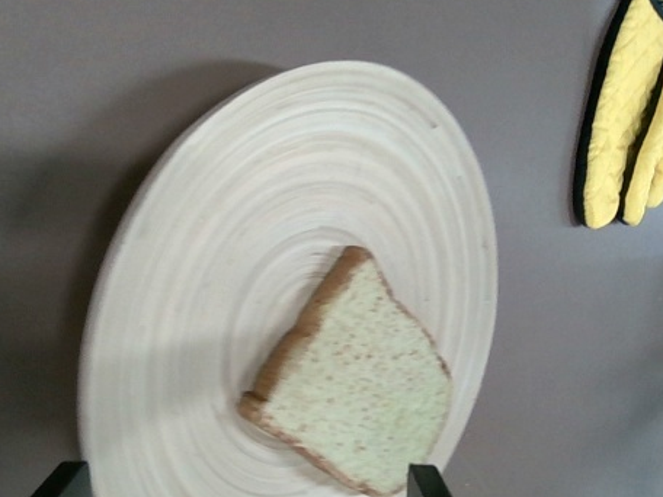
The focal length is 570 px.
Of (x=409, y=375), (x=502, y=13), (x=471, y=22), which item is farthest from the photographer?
(x=502, y=13)

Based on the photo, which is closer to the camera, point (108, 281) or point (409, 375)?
point (108, 281)

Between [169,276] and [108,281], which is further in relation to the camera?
[169,276]

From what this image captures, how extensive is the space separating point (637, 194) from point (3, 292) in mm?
631

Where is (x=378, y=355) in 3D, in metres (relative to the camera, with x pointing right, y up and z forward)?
(0.028, -0.065, 0.344)

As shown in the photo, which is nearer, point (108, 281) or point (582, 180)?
point (108, 281)

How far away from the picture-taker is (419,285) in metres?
0.382

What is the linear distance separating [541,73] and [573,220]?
0.550ft

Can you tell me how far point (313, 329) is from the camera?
0.312 meters

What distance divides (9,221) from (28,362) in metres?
0.061

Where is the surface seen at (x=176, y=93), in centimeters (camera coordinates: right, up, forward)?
(-7.3, 7.3, 26.6)

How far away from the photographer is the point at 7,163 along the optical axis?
214mm

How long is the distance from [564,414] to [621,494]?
34.1 centimetres

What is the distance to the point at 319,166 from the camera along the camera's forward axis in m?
0.302

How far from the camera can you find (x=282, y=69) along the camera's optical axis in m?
0.311

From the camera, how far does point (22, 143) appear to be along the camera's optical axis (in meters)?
0.217

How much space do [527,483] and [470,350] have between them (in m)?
0.295

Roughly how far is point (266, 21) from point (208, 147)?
10.1cm

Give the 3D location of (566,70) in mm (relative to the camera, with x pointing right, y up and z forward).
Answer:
(213, 162, 545)

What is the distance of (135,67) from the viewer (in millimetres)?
249

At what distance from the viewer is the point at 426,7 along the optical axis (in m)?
0.390

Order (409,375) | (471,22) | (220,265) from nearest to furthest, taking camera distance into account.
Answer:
(220,265) < (409,375) < (471,22)

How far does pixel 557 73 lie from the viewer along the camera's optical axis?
0.534m
